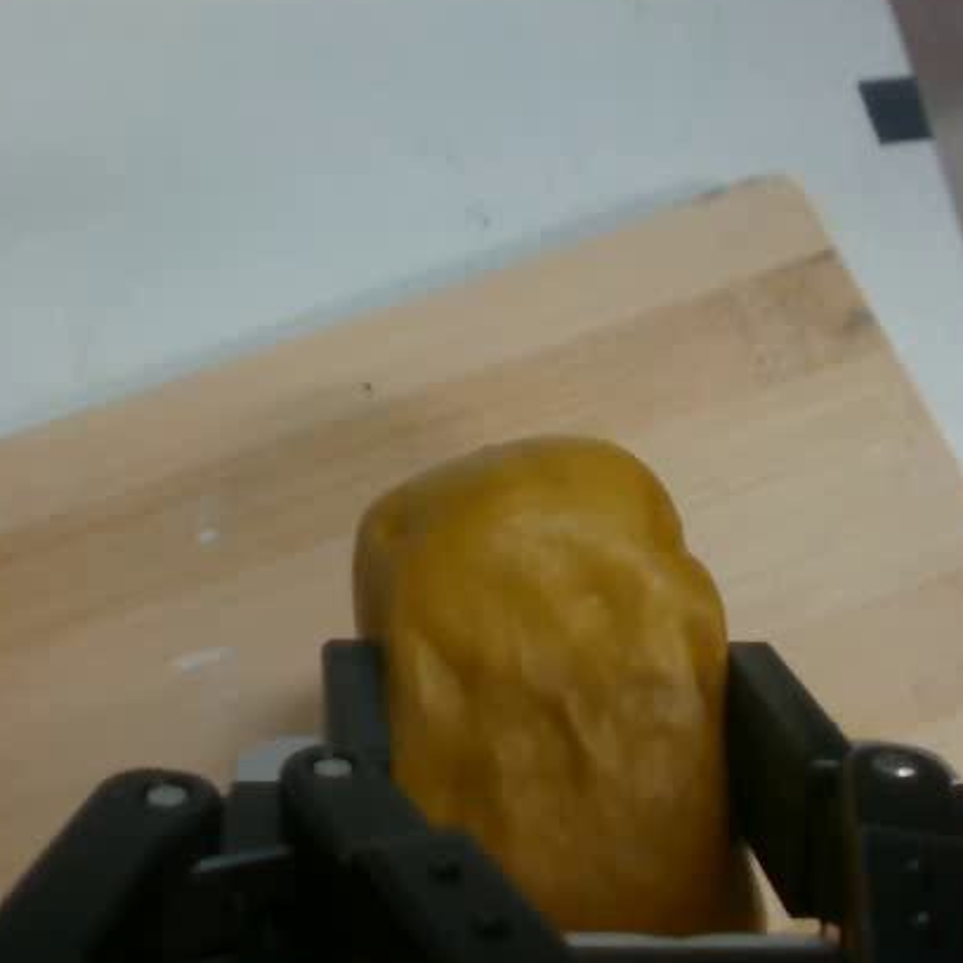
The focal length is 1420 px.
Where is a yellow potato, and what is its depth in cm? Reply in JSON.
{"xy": [551, 673], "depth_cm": 16.4}
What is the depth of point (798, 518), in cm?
28.7
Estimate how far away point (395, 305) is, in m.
0.305
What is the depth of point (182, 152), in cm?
32.8
